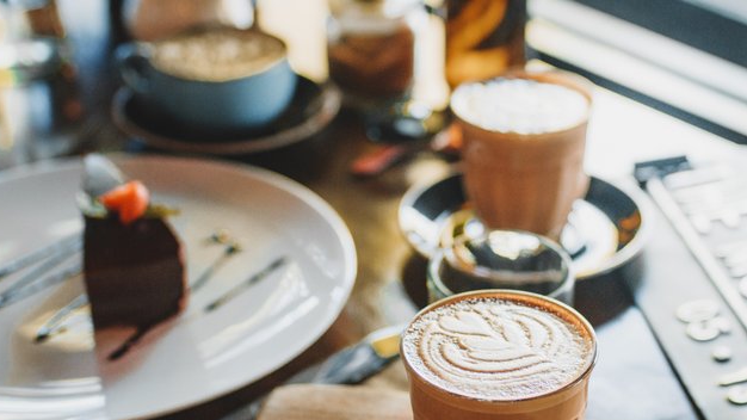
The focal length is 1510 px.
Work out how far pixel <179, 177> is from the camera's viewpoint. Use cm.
87.7 cm.

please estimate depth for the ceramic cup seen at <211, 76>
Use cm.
92.6 cm.

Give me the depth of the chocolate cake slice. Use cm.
76.2 cm.

